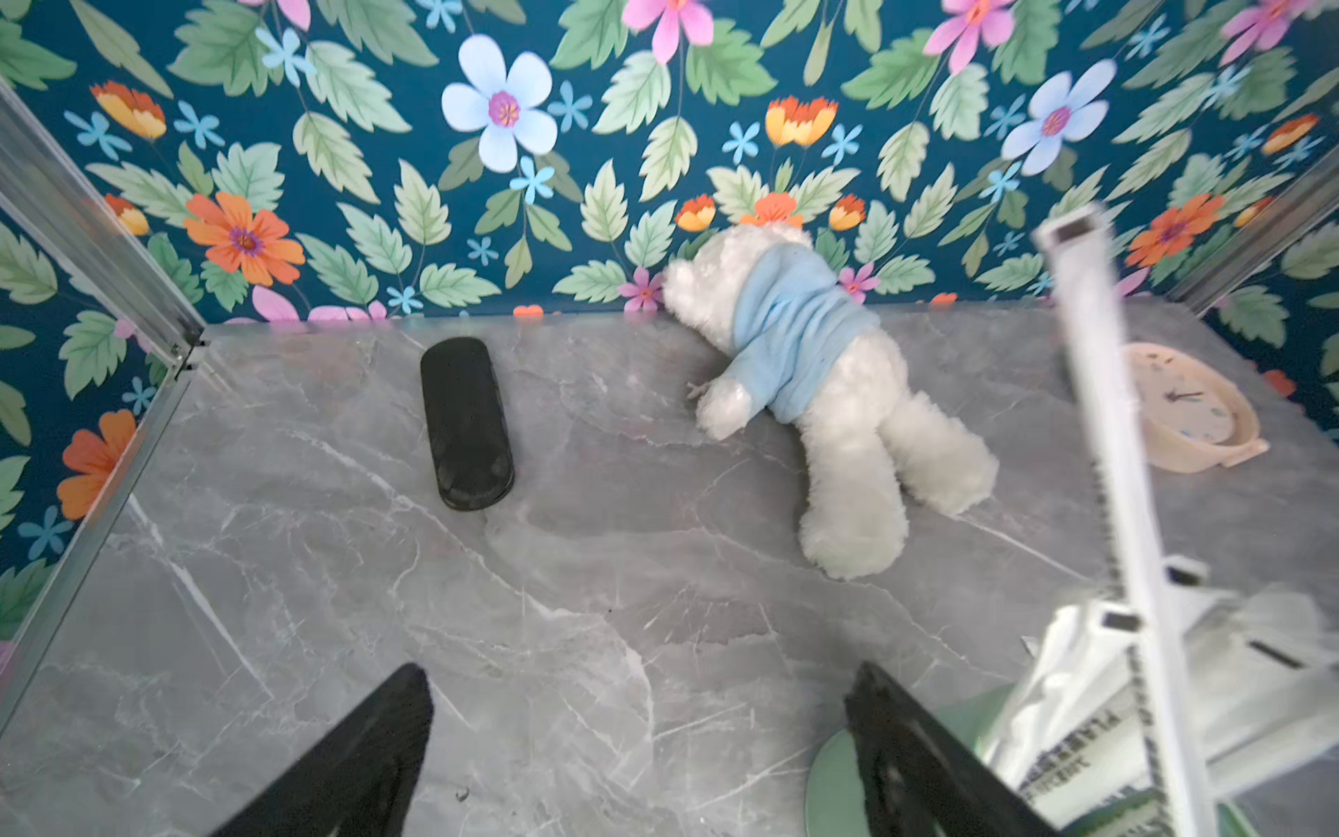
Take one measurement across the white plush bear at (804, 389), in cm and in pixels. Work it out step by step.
Physical size ≈ 25.5 cm
Edges: (696, 257), (904, 510)
Size in pixels = sqrt((904 - 696)^2 + (510 - 257)^2) = 328 px
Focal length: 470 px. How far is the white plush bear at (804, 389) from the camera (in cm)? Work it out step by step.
Distance = focal length * physical size / size in pixels = 470 * 25.5 / 328 = 36.5 cm
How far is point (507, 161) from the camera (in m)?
0.396
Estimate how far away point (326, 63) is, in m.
0.336
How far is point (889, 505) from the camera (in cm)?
33.7
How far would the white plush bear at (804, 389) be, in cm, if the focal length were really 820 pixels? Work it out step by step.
Distance = focal length * physical size / size in pixels = 820 * 25.5 / 328 = 63.8 cm
